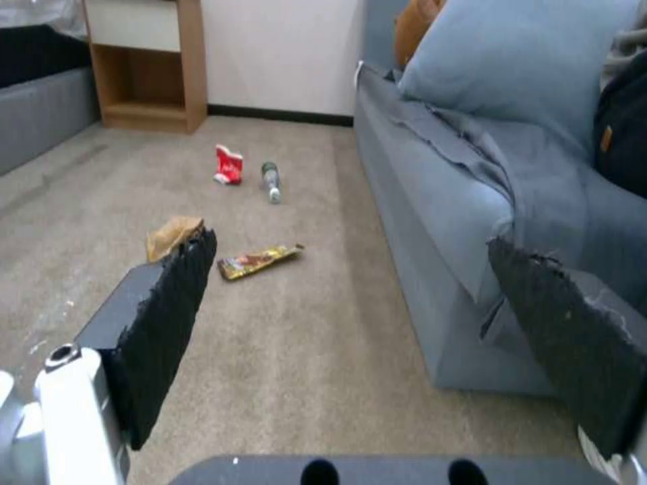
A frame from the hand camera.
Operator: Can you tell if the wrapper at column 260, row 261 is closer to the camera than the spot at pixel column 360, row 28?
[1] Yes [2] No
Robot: [1]
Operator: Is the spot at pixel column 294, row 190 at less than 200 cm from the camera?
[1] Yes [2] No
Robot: [1]
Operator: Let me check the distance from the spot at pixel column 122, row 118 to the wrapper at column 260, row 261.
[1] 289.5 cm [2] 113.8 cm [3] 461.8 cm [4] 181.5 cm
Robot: [2]
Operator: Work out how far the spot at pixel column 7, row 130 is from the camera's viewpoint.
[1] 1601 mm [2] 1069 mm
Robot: [2]
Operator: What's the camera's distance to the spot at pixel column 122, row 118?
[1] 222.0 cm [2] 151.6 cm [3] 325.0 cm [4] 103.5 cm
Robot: [2]
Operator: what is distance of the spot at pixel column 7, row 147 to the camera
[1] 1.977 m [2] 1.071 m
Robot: [2]
